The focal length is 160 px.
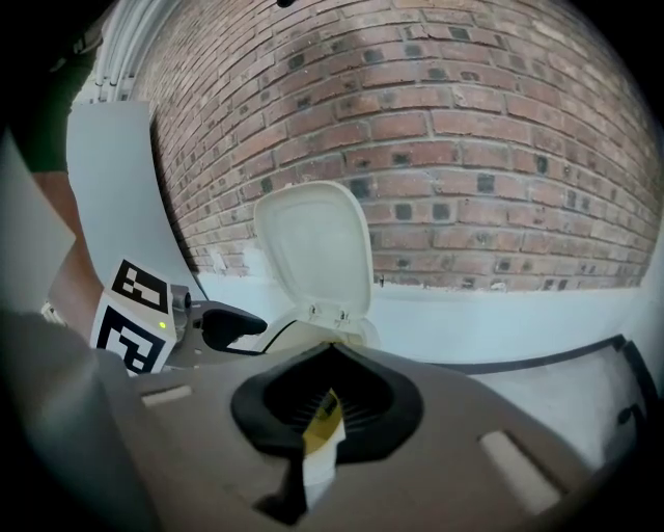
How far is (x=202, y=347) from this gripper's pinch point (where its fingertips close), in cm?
11.9

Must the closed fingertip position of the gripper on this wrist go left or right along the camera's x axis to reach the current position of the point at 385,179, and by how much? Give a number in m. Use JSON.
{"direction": "right", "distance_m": 0.113}

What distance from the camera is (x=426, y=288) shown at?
0.376 metres

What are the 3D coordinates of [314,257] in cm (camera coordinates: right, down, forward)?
(-3.1, -1.5, 25.1)

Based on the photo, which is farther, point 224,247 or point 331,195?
point 224,247

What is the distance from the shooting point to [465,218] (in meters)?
0.269

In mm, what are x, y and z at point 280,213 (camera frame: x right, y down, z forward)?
(-80, -78, 220)

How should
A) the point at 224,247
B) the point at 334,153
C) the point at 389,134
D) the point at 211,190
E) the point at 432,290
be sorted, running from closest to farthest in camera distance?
the point at 389,134
the point at 334,153
the point at 432,290
the point at 211,190
the point at 224,247

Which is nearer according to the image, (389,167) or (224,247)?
(389,167)

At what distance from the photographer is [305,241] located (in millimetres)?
240

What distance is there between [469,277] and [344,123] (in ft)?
1.503

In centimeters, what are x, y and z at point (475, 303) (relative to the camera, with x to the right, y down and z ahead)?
(38.3, 10.2, 33.4)

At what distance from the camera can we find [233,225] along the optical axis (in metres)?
0.517

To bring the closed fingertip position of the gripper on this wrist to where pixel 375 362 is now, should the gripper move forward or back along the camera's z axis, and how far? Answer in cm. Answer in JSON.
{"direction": "back", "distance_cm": 2.9}

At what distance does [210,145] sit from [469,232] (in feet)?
2.673

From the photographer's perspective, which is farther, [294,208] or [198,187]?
[198,187]

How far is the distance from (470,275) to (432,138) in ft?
1.054

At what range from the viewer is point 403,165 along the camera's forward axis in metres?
0.269

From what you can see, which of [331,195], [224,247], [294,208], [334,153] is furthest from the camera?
[224,247]

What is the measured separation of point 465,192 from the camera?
0.246 m

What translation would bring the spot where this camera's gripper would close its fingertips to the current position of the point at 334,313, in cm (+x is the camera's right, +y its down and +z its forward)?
(0.7, 3.6, 18.2)

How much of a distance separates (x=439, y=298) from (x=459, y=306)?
0.209 feet

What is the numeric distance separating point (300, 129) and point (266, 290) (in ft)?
1.883

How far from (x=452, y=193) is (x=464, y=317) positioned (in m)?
0.330

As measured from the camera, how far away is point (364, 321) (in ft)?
0.882

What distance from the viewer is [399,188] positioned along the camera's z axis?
0.962ft

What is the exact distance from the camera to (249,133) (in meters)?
0.328
